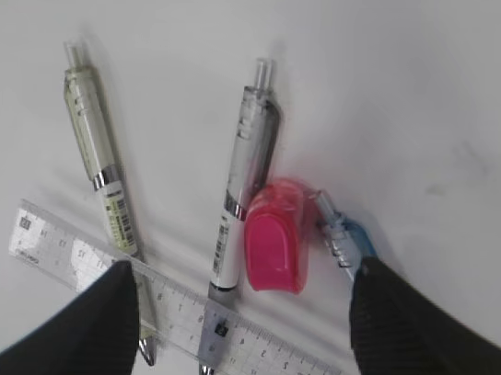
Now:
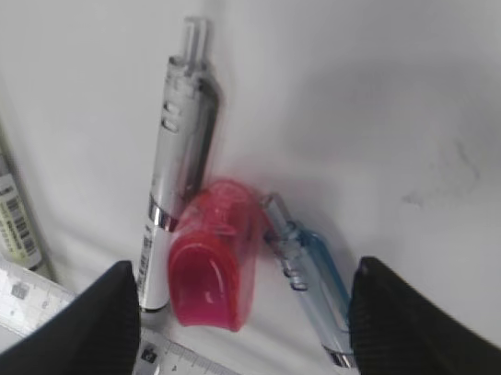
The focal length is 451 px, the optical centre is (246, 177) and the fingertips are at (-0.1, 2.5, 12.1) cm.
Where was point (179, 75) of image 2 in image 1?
[252, 98]
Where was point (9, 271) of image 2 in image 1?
[114, 257]
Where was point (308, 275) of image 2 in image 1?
[351, 254]
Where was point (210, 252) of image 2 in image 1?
[278, 221]
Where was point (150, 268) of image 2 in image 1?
[225, 251]
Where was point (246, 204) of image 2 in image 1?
[301, 197]
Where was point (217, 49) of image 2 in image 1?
[279, 80]
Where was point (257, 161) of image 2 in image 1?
[309, 163]
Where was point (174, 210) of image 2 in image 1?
[244, 202]
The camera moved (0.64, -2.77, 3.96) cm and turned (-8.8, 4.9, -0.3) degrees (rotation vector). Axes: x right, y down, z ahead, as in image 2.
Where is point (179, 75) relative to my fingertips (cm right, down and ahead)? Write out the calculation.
Match in image 1: (252, 98)
Lens distortion: small
Corrected for the turn = (252, 98) rotated by (8.8, -4.9, 0.3) degrees = (213, 24)
Parallax in y = 24 − 75 = -51 px
Pixels from centre = 24 − 177 = -153 px
Depth = (focal length × move down − pixels from centre × move ahead) / parallax = (451 × (-2.77) − (-153) × 3.96) / (-51) = (-1249.27 − (-605.88)) / (-51) = -643.39 / (-51) = 12.6 cm
Right of the camera = (x − centre x) × depth / focal length = (179 − 246) × 12.6 / 451 = -1.9 cm
Down from the camera = (y − centre y) × depth / focal length = (75 − 177) × 12.6 / 451 = -2.8 cm
Offset = (right, down, depth) − fingertips = (-1.9, -2.8, 12.6) − (-0.1, 2.5, 12.1) = (-1.8, -5.3, 0.5) cm
Between the fingers? no
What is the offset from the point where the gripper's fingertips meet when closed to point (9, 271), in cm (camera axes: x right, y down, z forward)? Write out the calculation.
Match in image 1: (114, 257)
Lens distortion: small
Corrected for the turn = (114, 257) rotated by (8.8, -4.9, 0.3) degrees = (73, 187)
Parallax in y = 187 − 271 = -84 px
Pixels from centre = 187 − 177 = 10 px
Depth = (focal length × move down − pixels from centre × move ahead) / parallax = (451 × (-2.77) − 10 × 3.96) / (-84) = (-1249.27 − 39.6) / (-84) = -1288.87 / (-84) = 15.3 cm
Right of the camera = (x − centre x) × depth / focal length = (9 − 246) × 15.3 / 451 = -8.0 cm
Down from the camera = (y − centre y) × depth / focal length = (271 − 177) × 15.3 / 451 = 3.2 cm
Offset = (right, down, depth) − fingertips = (-8.0, 3.2, 15.3) − (-0.1, 2.5, 12.1) = (-7.9, 0.7, 3.2) cm
Between the fingers? no
